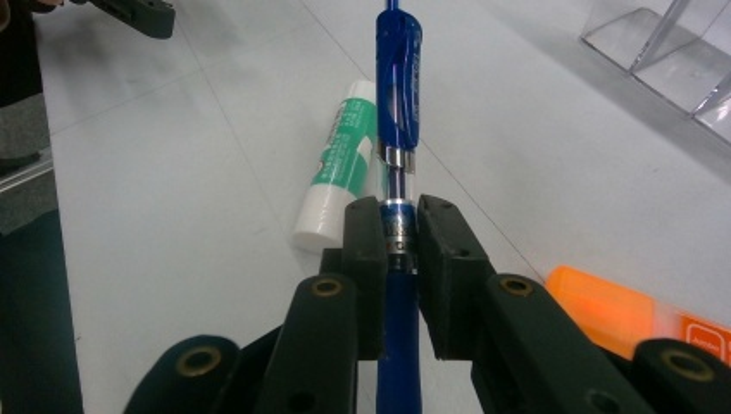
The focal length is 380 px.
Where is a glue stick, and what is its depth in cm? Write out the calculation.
Location: (337, 187)
Edges: (321, 159), (364, 176)
Apparent size = √((364 - 321)² + (176 - 159)²) = 46 px
Physical size ≈ 2.3 cm
Depth = focal length × physical size / apparent size = 380 × 2.3 / 46 = 19.0 cm
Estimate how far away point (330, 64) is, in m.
0.255
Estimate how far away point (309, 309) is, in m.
0.062
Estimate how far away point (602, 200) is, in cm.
18.4
